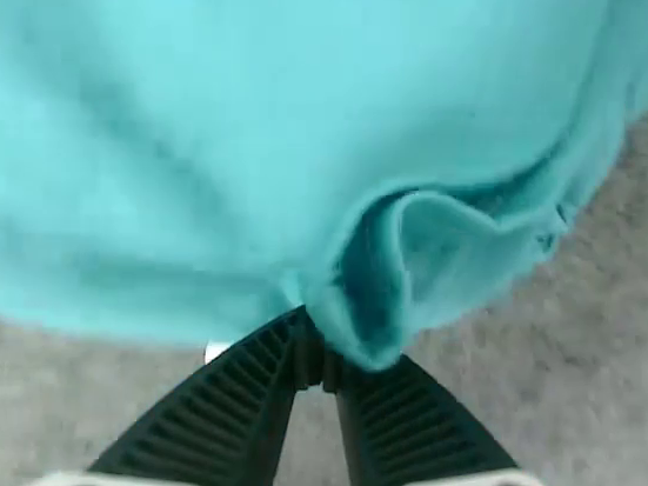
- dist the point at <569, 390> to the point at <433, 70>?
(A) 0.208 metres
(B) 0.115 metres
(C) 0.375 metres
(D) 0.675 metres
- B
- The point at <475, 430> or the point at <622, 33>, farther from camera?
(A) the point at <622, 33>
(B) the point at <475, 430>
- A
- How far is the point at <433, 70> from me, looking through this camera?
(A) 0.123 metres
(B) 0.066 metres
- A
